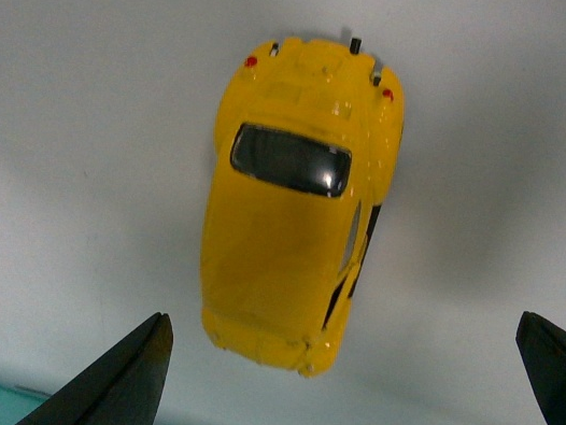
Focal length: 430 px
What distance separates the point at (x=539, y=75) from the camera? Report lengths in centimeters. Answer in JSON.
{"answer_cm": 9.6}

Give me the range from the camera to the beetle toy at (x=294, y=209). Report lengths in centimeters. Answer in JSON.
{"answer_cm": 8.8}

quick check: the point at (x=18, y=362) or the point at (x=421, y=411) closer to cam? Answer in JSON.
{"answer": "point at (x=421, y=411)"}

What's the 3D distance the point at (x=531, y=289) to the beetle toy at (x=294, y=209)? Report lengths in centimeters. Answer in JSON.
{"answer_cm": 8.3}

